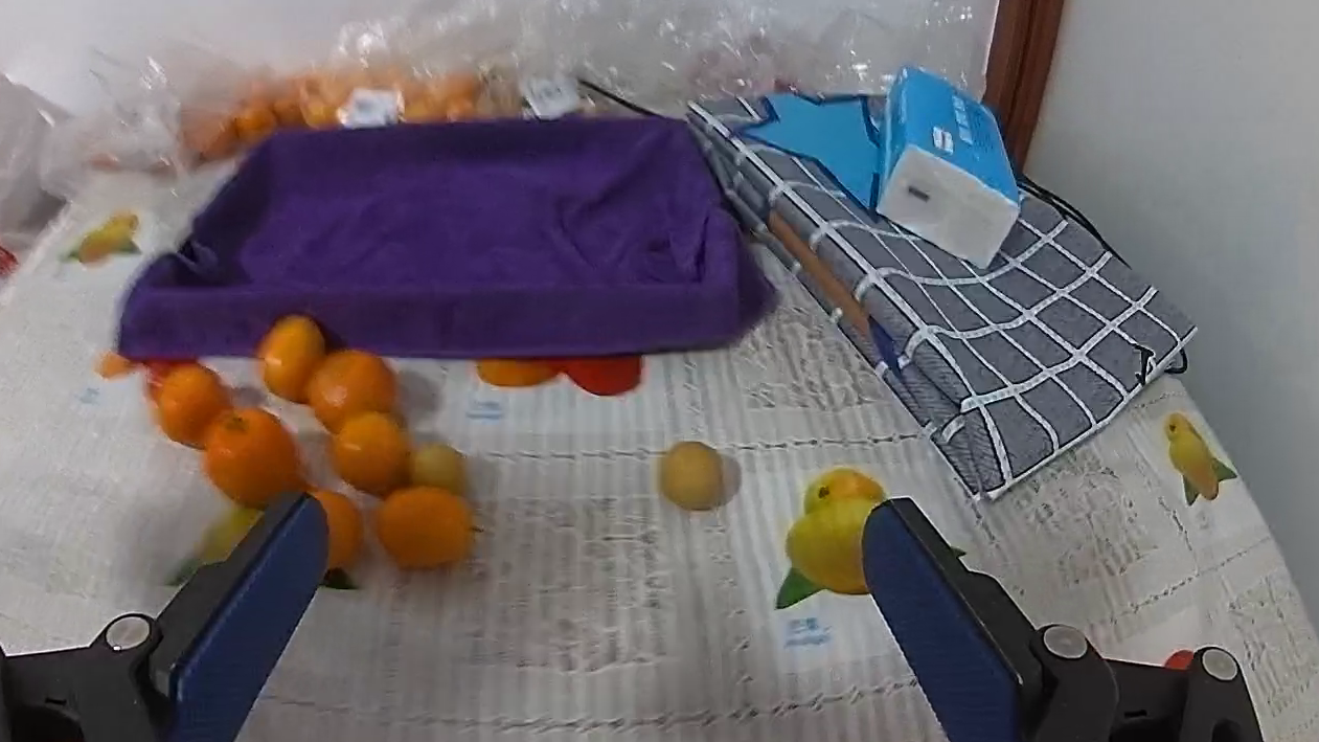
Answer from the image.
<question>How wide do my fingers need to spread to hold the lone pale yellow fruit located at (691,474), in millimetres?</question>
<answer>27 millimetres</answer>
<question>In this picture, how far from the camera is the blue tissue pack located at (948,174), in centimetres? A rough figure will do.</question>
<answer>34 centimetres</answer>
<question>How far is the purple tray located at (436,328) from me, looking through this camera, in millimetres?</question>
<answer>311 millimetres</answer>
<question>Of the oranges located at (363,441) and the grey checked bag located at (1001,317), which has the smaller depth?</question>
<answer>The oranges</answer>
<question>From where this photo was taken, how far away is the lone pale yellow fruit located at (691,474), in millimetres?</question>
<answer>252 millimetres</answer>
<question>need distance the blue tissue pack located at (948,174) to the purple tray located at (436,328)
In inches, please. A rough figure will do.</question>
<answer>12 inches</answer>
